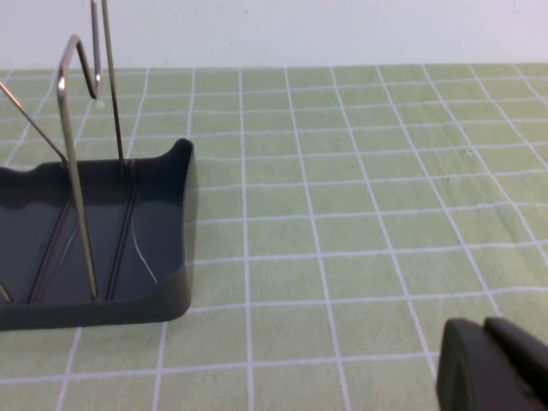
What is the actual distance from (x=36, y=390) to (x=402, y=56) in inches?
19.51

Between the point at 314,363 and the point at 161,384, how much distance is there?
85 millimetres

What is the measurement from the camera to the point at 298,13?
54.7 centimetres

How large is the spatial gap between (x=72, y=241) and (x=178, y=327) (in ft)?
0.379

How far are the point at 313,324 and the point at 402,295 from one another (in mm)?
63

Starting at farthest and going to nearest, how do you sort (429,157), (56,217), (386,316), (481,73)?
(481,73)
(429,157)
(56,217)
(386,316)

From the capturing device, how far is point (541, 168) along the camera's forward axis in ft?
1.440

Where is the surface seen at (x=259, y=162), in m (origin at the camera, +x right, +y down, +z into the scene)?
(-0.009, -0.050, 0.446)

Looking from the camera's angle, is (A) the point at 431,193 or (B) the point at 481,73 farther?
(B) the point at 481,73

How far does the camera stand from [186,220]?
0.380 metres

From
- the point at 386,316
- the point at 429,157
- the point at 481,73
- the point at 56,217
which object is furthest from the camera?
the point at 481,73

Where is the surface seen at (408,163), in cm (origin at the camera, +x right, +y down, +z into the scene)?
(12.0, -4.9, 44.5)

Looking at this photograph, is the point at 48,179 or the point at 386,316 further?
the point at 48,179

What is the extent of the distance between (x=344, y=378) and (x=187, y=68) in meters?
0.418

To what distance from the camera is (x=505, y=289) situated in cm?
33.2

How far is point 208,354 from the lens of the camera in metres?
0.294

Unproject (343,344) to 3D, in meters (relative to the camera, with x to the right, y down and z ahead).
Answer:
(0.043, 0.073, 0.299)

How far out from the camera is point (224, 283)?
0.336 metres

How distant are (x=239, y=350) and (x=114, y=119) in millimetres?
282

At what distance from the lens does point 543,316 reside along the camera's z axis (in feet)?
1.037

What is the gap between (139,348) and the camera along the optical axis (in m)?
0.296

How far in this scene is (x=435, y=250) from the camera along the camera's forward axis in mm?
361
